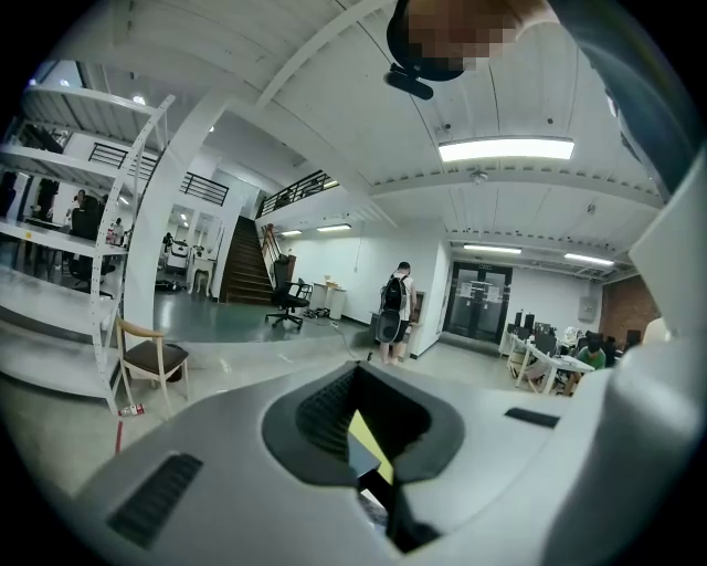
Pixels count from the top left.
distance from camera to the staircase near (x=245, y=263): 3.42 m.
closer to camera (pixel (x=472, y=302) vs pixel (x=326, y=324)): Pixel (x=326, y=324).
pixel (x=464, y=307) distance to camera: 4.36 m.
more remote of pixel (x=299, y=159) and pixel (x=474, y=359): Pixel (x=299, y=159).
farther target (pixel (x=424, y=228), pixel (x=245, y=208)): Pixel (x=245, y=208).
